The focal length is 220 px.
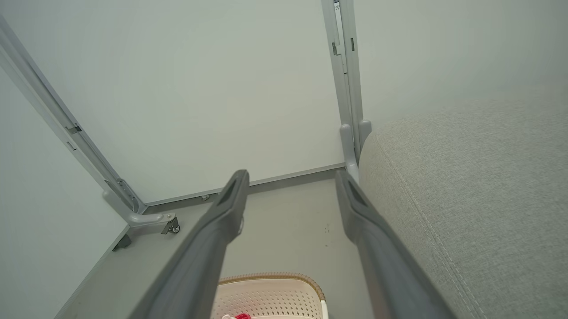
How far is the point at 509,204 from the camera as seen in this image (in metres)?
0.228

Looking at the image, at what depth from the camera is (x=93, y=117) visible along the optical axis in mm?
794

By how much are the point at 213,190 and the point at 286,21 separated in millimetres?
702

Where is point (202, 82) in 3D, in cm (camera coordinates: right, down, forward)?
(-26.6, -25.1, 71.6)

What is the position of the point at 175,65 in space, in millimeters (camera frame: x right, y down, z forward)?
(-342, -297, 691)

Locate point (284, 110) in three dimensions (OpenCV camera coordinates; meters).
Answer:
(0.006, -0.165, 0.754)

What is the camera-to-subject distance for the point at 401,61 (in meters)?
0.656

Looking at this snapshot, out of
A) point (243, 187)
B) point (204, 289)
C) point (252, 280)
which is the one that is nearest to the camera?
point (204, 289)

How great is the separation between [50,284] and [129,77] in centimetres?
67.6

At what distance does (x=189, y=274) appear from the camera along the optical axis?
0.204 ft

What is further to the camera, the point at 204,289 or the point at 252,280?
the point at 252,280

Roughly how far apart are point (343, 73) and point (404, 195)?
0.488m

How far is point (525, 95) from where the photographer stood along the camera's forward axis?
37.4 centimetres

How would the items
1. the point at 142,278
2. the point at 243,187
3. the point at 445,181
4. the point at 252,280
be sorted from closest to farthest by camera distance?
the point at 243,187 < the point at 445,181 < the point at 252,280 < the point at 142,278

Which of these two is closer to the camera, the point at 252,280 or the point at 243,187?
the point at 243,187

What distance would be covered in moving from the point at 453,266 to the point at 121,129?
1014 mm

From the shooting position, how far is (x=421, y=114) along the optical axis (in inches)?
17.74

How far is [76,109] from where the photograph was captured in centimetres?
78.0

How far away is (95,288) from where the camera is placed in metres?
0.769

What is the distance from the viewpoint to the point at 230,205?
0.282 feet

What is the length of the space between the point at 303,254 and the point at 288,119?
0.444m

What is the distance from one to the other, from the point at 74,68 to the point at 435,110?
42.09 inches

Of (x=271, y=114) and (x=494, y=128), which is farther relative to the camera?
(x=271, y=114)
